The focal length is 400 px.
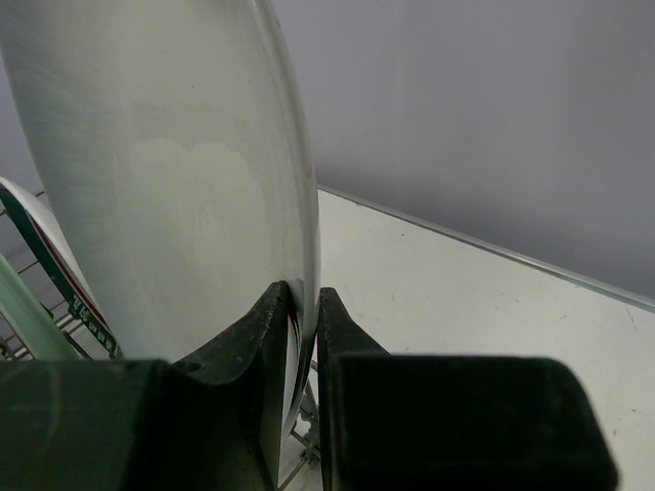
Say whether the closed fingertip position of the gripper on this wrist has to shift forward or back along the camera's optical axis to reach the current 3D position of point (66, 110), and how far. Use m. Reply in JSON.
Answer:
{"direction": "forward", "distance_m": 0.029}

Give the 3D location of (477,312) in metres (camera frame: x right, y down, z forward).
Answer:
(0.173, 0.069, 0.440)

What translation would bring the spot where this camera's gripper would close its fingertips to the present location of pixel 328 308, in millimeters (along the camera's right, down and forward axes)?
(8, 0, -36)

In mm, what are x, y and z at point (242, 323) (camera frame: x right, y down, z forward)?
(-20, 19, 102)

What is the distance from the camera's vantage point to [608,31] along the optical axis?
0.346m

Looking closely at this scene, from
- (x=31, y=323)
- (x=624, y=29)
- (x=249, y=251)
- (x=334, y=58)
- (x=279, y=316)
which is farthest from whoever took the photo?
(x=334, y=58)

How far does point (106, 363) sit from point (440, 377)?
2.8 centimetres

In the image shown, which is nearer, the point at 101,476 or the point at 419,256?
the point at 101,476

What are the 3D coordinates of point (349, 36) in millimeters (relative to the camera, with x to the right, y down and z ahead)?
(37, -268, 503)

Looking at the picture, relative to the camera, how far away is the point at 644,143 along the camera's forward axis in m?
0.378

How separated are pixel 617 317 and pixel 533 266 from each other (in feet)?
0.342

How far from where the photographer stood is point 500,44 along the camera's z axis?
1.321 ft

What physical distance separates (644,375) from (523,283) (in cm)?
13.7

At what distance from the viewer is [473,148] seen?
48.9cm

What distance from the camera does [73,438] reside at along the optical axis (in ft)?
0.099

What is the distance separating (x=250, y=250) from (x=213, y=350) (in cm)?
8.6

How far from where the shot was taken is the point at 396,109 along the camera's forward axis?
0.524 metres

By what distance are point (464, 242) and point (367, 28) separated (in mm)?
300

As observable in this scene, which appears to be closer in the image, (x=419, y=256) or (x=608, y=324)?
(x=608, y=324)

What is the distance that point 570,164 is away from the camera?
42.9 cm

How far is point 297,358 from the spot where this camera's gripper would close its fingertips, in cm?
3.1

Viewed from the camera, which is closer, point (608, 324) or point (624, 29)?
point (624, 29)

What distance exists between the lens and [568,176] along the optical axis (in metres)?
0.439

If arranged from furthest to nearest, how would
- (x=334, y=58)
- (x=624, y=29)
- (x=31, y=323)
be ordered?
(x=334, y=58) > (x=624, y=29) > (x=31, y=323)

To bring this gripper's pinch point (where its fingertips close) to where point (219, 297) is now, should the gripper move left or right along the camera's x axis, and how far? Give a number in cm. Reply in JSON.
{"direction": "left", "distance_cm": 4.3}

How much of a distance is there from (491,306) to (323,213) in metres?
0.269

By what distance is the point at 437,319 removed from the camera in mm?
440
